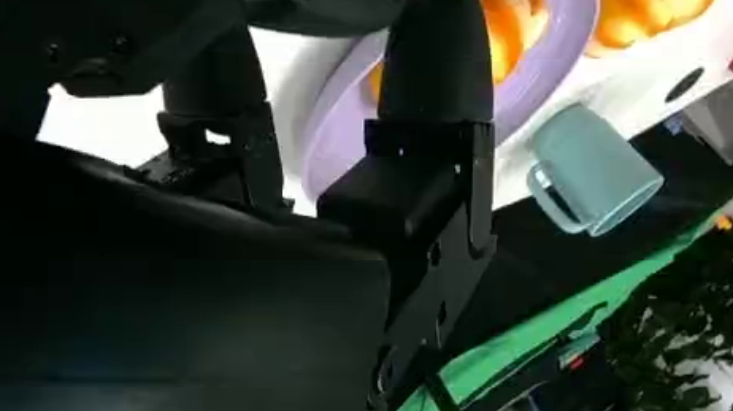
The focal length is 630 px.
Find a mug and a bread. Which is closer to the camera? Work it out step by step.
Mug: pixel (594, 172), depth ≈ 51.0 cm
Bread: pixel (506, 29), depth ≈ 28.2 cm
Depths: 28.2 < 51.0
Closer to the camera: bread
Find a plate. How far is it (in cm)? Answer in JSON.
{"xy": [546, 67], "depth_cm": 40.2}
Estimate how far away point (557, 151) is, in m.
0.53
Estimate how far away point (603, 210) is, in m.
0.50
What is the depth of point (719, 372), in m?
3.97
